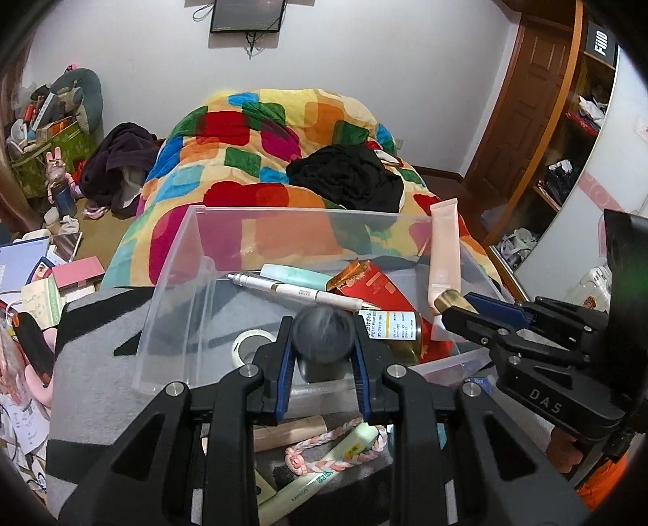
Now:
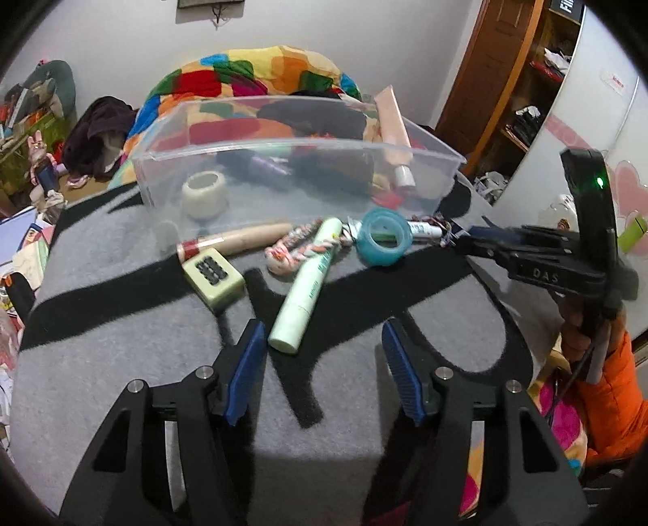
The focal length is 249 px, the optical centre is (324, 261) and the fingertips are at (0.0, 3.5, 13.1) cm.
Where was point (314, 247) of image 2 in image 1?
[333, 465]
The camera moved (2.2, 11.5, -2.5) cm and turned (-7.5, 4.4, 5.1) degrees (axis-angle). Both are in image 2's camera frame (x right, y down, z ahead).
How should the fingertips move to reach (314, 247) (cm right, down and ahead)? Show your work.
Match in image 1: (333, 465)
Lens distortion: too large to triangulate
Depth ≈ 15.8 cm
Right of the camera = (x - centre x) * depth / focal length = (314 - 324) * 15.8 / 249 = -0.6 cm
Down from the camera = (y - centre y) * depth / focal length = (247 - 261) * 15.8 / 249 = -0.9 cm
From the fingertips = (right, down, depth) - fingertips = (-0.6, -0.9, 15.8) - (0.0, 3.5, 13.1) = (-0.6, -4.4, 2.7) cm
Would closing now pinch that exact spot? no
